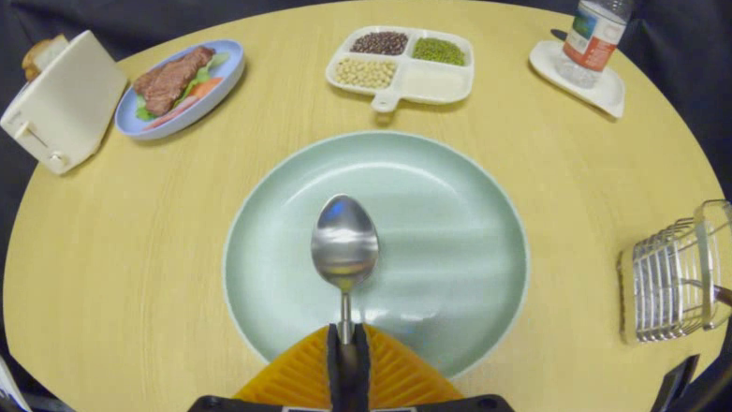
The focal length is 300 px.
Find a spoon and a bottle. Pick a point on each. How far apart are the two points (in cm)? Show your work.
Spoon: pixel (345, 262), depth ≈ 15.9 cm
Bottle: pixel (578, 63), depth ≈ 26.1 cm
Gap across the image ≈ 36.9 cm
Depth gap = 26.1 - 15.9 = 10.2 cm
Straight-line distance = √(gap across the image² + depth gap²) = √(36.9² + 10.2²) = 38.3 cm
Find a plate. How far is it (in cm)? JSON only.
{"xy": [442, 295], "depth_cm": 19.1}
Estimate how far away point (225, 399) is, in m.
0.064
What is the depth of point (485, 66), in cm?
32.8
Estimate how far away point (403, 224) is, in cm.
22.2
